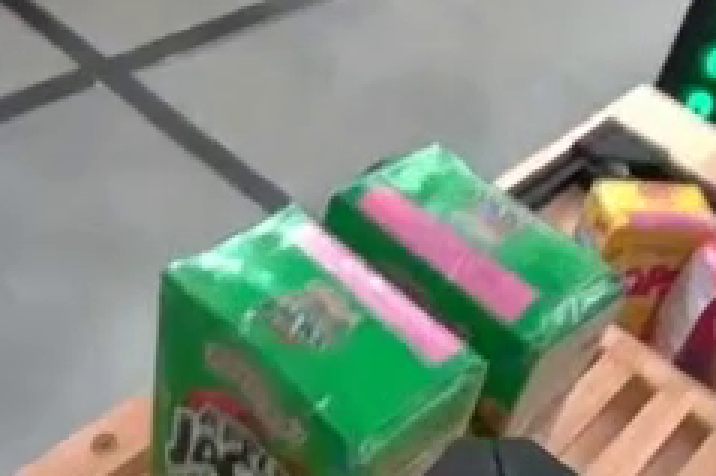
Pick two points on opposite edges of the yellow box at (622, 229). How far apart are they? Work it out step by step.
True size ≈ 7.1 cm
Edge pixels: (584, 201), (679, 270)
Size in pixels = √((679 - 584)² + (270 - 201)²) = 117 px
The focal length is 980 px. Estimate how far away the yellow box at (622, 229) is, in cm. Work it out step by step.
Depth = focal length × true size / size in pixels = 980 × 7.1 / 117 = 59.5 cm
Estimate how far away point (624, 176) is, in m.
0.770
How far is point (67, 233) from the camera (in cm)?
182.6
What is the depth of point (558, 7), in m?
2.793
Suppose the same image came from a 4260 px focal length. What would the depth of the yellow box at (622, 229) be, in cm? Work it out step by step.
Depth = focal length × true size / size in pixels = 4260 × 7.1 / 117 = 258.5 cm
